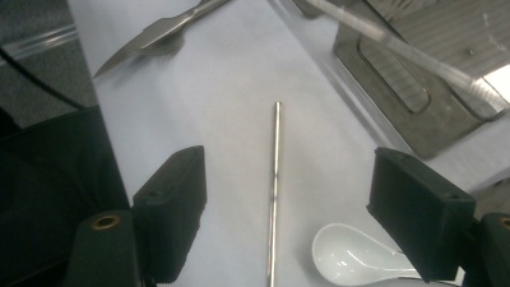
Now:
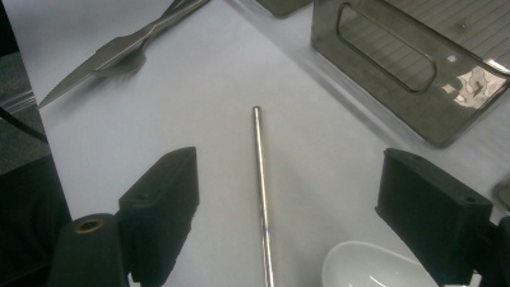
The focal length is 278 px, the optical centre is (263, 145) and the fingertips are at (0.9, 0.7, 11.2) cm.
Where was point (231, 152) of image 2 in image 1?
[252, 138]
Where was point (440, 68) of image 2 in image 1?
[433, 97]
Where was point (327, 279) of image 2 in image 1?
[315, 250]
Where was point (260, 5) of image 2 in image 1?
[292, 2]
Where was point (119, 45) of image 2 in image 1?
[163, 26]
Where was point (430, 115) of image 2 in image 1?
[420, 132]
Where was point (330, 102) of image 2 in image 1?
[341, 106]
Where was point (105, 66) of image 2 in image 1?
[149, 46]
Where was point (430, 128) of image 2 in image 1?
[418, 142]
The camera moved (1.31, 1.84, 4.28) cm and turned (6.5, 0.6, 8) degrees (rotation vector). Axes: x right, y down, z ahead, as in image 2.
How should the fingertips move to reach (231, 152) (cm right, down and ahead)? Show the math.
Same point in image 1: (252, 138)
Lens distortion: small
With the camera's turn undone = (252, 138) rotated by (-6.5, -0.6, -8) degrees = (250, 171)
Parallax in x = 250 - 231 = 19 px
Pixels from centre = 250 - 263 = -13 px
Depth = (focal length × move right - pixels from centre × move ahead) / parallax = (278 × 1.31 - (-13) × 4.28) / 19 = (364.18 - (-55.64)) / 19 = 419.82 / 19 = 22.1 cm
Right of the camera = (x - centre x) × depth / focal length = (231 - 263) × 22.1 / 278 = -2.5 cm
Down from the camera = (y - centre y) × depth / focal length = (152 - 145) × 22.1 / 278 = 0.6 cm
Offset = (right, down, depth) - fingertips = (-2.5, 0.6, 22.1) - (0.9, 0.7, 11.2) = (-3.4, -0.1, 10.9) cm
If I closed now, would that point be between the fingertips? no
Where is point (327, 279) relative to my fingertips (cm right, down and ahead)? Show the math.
Same point in image 1: (315, 250)
Lens distortion: small
With the camera's turn undone = (315, 250) rotated by (-6.5, -0.6, -8) degrees = (332, 279)
Parallax in x = 332 - 327 = 5 px, too small to triangulate
Depth ≈ 15.1 cm
Right of the camera = (x - centre x) × depth / focal length = (327 - 263) × 15.1 / 278 = 3.5 cm
Down from the camera = (y - centre y) × depth / focal length = (279 - 145) × 15.1 / 278 = 7.3 cm
Offset = (right, down, depth) - fingertips = (3.5, 7.3, 15.1) - (0.9, 0.7, 11.2) = (2.6, 6.6, 3.9) cm
If I closed now, would that point be between the fingertips? no
